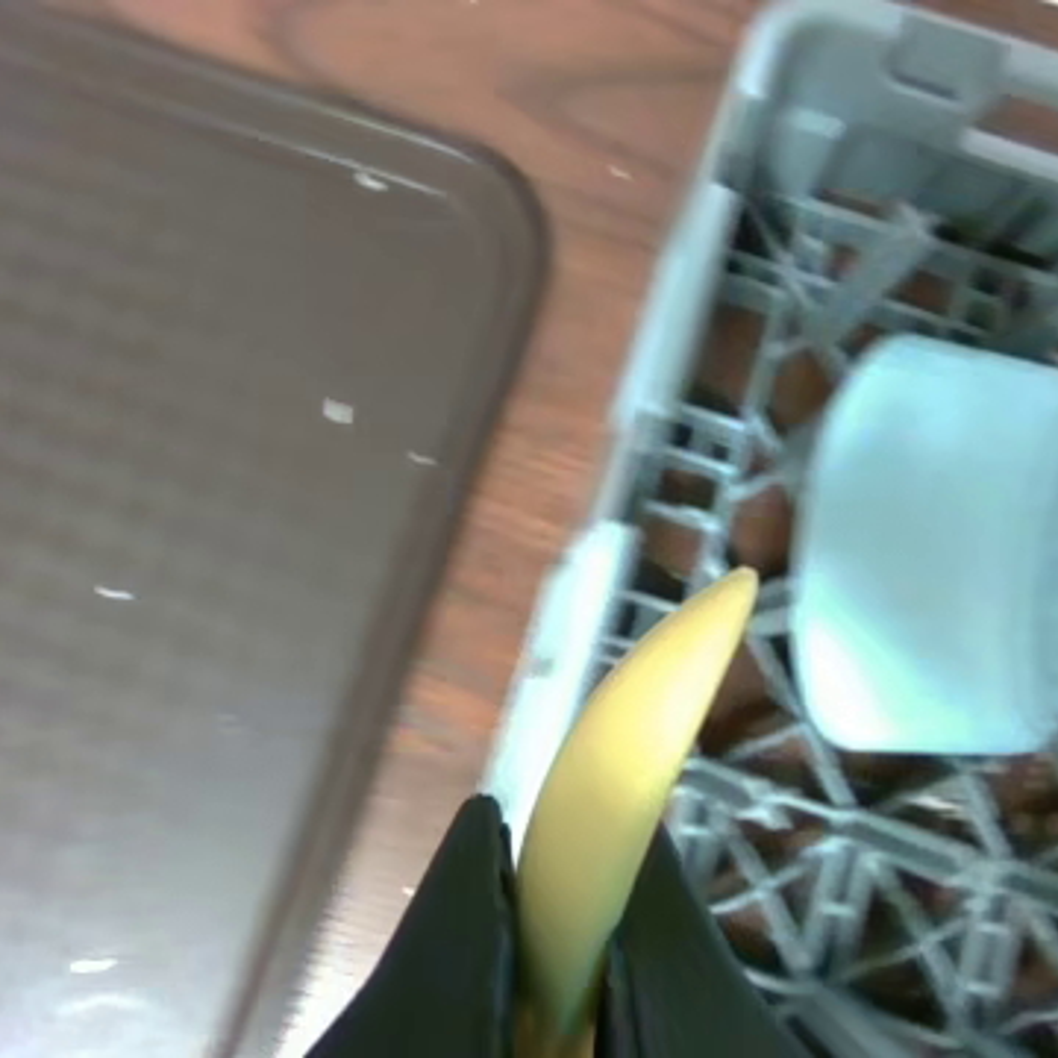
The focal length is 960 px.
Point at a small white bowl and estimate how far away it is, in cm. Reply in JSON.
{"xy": [962, 527], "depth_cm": 21.9}
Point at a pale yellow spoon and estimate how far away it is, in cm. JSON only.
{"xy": [630, 739], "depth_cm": 9.1}
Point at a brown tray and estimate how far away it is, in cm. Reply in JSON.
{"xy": [66, 307], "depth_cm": 33.8}
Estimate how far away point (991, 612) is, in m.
0.22
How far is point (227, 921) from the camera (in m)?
0.30
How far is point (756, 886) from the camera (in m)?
0.29
